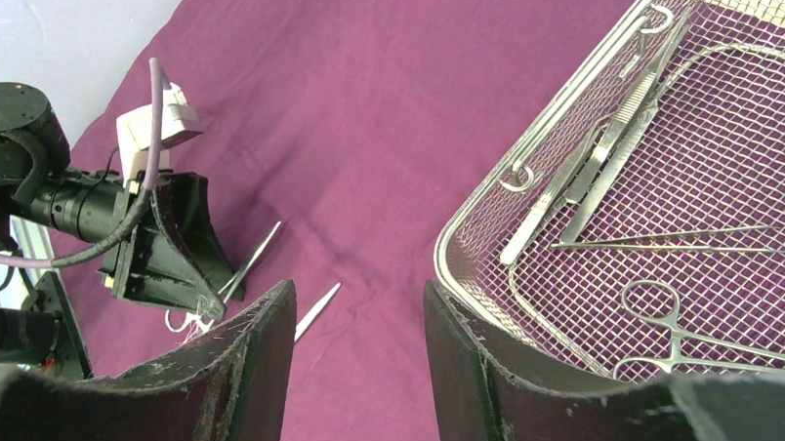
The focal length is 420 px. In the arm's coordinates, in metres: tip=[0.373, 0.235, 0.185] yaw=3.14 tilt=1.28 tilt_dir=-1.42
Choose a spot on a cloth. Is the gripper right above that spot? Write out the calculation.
Cloth: at (366, 98)
Going straight down, the gripper lands at: (473, 340)
Error right in the picture: about -0.078 m
Error up in the picture: about 0.224 m
Picture right, in the arm's axes = (cos(yaw), sin(yaw)) = (cos(3.14), sin(3.14)) = (-1.000, 0.002)
Picture up, in the arm's axes = (-sin(yaw), cos(yaw)) = (-0.002, -1.000)
Move = error right * picture right + error up * picture up = -0.078 * (-1.000, 0.002) + 0.224 * (-0.002, -1.000) = (0.078, -0.224) m
Goal = tip + move = (0.373, 0.235) + (0.078, -0.224) = (0.451, 0.011) m
Length of the move = sqrt(0.078^2 + (-0.224)^2) = 0.237 m
Lined up (within 0.02 m)? 0.237 >= 0.02, so no
